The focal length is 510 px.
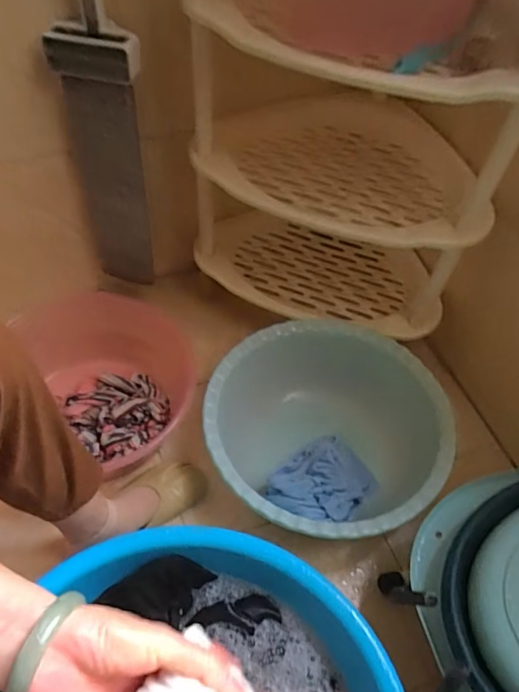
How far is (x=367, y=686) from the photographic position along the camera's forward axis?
546 mm

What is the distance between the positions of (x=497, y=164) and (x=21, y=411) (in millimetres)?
663

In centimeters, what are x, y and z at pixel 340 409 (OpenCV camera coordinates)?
(14.1, 13.5, 91.3)

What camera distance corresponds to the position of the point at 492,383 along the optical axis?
93.3 cm

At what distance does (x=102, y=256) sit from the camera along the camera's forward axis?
1031 millimetres

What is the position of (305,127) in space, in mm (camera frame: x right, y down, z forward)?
(73, -347, 995)

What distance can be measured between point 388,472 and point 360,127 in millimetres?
595

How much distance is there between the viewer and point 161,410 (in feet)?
2.85

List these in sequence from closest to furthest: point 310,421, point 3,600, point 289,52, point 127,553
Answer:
point 3,600 < point 127,553 < point 289,52 < point 310,421

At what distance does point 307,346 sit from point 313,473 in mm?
235

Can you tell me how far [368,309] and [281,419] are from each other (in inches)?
10.74

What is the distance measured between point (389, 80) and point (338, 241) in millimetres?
444

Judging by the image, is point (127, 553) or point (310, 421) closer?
point (127, 553)

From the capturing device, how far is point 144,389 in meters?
0.87

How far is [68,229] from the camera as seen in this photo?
0.98 meters

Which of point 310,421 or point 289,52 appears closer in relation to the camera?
point 289,52

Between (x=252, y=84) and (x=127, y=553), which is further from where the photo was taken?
(x=252, y=84)

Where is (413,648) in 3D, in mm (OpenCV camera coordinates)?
(224, 455, 682)

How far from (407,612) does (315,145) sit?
79.4cm

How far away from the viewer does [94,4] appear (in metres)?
0.76

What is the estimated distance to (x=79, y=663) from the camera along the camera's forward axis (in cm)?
24.6

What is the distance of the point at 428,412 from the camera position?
0.87 meters

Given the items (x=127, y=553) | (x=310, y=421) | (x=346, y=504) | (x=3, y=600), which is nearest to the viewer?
(x=3, y=600)
